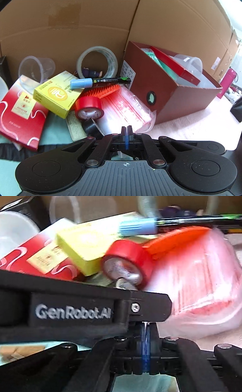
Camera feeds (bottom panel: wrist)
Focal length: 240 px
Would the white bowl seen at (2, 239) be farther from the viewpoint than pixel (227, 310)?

Yes

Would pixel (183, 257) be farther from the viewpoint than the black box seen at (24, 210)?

No

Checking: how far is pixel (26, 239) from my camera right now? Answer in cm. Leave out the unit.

37.7

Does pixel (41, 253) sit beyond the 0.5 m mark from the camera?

No

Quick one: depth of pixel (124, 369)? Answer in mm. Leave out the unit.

97

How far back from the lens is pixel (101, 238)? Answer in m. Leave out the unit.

0.245

